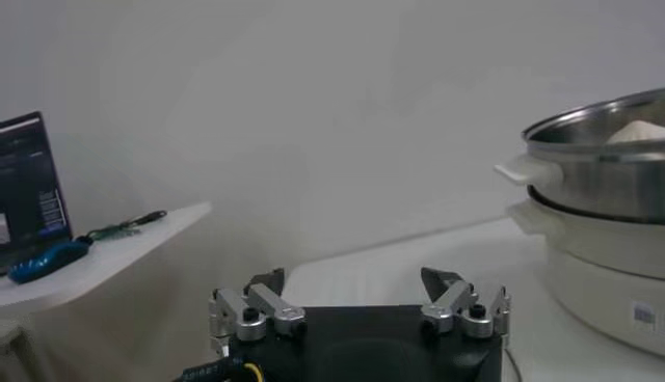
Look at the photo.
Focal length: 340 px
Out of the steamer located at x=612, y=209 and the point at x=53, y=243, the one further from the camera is the point at x=53, y=243.
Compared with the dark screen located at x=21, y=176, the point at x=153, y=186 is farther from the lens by fourteen centimetres.
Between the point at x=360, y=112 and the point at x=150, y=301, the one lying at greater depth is the point at x=150, y=301.
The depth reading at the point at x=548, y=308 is forty-three centimetres.
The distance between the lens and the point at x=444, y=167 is seventy-one centimetres.
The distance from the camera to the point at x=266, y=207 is seventy-seven centimetres.
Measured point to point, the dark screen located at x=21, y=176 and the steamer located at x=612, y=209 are ninety-two centimetres apart.
